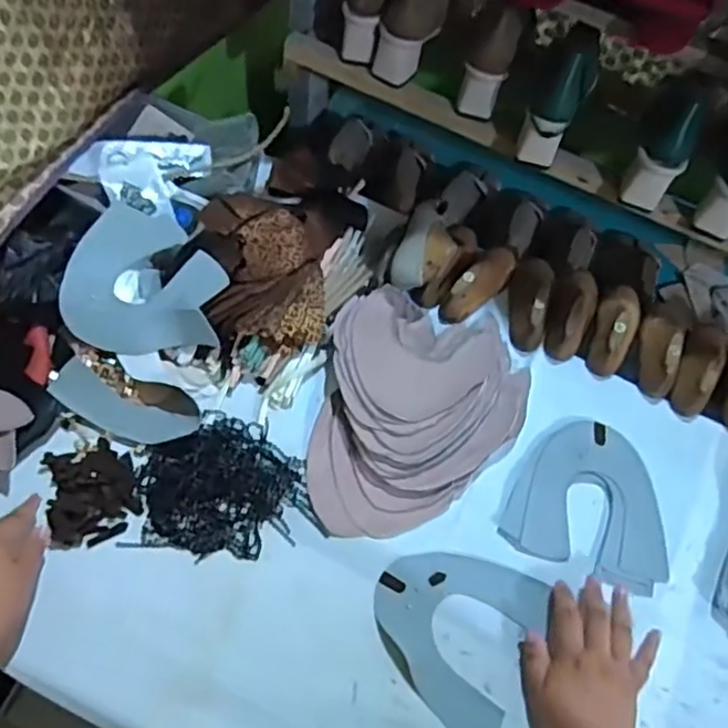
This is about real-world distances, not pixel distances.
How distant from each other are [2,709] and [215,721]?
2.926 feet

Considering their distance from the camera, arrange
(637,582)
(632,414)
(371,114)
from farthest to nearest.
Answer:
(371,114)
(632,414)
(637,582)

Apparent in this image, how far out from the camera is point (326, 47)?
946 millimetres

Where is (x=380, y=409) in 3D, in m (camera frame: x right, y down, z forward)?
(0.017, 0.049, 0.725)

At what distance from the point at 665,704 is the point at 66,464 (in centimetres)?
63.9

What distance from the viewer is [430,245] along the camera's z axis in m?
0.810

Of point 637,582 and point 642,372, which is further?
point 642,372

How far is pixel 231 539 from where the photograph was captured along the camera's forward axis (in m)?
0.683

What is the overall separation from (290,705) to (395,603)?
0.448ft

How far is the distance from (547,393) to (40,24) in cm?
68.6

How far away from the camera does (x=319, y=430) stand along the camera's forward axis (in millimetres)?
748

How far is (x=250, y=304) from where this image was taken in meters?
0.745

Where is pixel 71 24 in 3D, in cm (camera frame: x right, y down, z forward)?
(-32.5, -37.6, 75.3)

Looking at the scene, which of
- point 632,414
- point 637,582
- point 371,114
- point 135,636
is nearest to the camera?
point 135,636

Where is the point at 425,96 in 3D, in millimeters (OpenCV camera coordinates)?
(84, -366, 944)

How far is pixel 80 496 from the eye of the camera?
2.229 feet

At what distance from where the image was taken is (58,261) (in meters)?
0.749

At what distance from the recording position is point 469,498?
0.733 m

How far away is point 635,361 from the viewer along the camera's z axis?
83.7cm

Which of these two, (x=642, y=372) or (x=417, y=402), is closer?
(x=417, y=402)

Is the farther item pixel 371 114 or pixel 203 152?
pixel 371 114

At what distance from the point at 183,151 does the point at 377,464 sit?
1.570 feet

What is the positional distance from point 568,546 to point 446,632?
161 mm
